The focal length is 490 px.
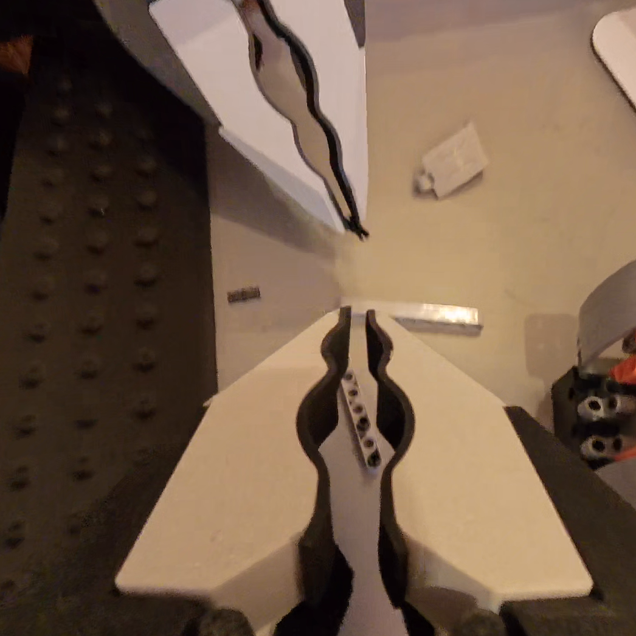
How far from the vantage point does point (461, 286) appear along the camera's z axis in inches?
9.76

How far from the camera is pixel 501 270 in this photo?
251 mm

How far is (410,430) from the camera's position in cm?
8.7

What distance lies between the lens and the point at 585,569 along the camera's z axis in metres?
0.060

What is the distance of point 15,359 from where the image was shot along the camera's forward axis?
0.735 feet

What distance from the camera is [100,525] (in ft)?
0.235

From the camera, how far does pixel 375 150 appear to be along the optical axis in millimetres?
294
